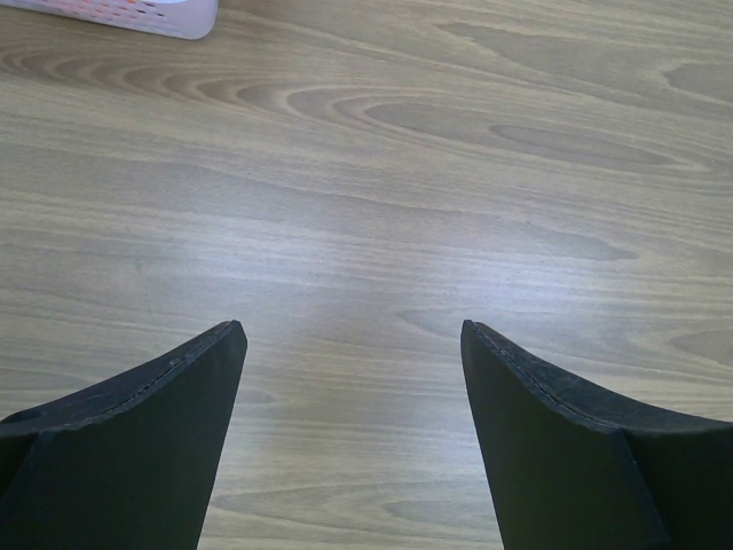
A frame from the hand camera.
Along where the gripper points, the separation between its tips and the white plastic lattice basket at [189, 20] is 0.22 m.
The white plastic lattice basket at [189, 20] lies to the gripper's left.
